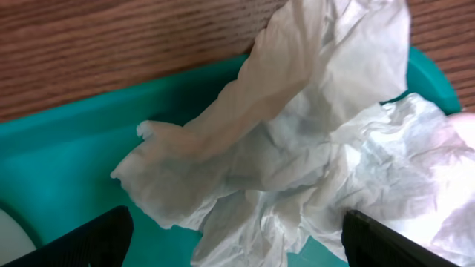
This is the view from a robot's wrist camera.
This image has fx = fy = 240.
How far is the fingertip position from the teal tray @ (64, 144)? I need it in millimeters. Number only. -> 83
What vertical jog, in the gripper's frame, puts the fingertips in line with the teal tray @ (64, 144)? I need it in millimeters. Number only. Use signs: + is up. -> 21
